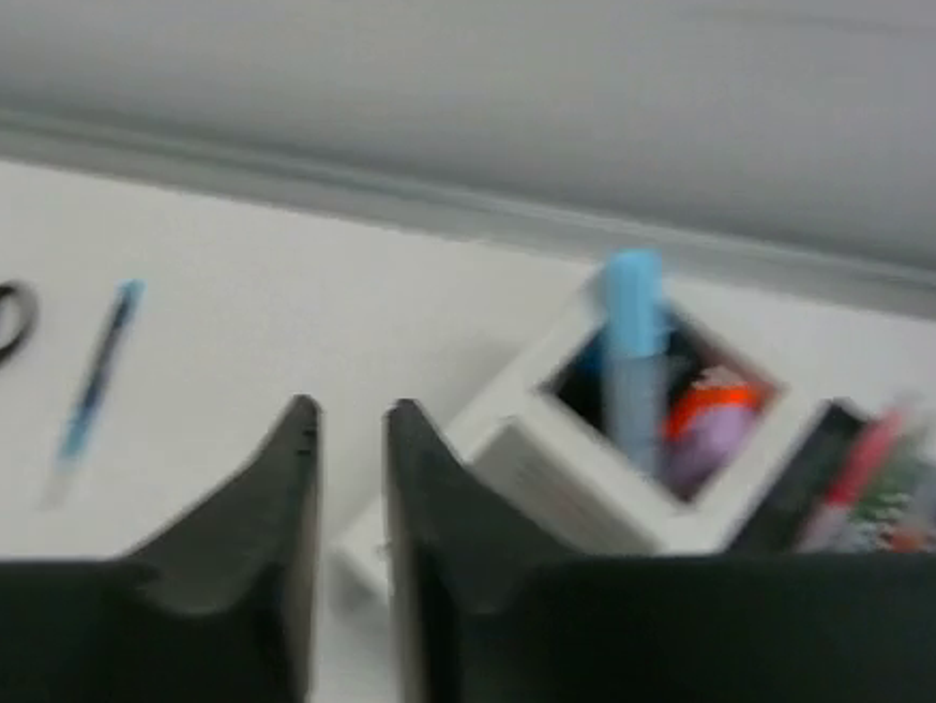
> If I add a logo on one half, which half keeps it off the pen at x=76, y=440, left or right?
right
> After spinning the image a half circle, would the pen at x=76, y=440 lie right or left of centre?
right
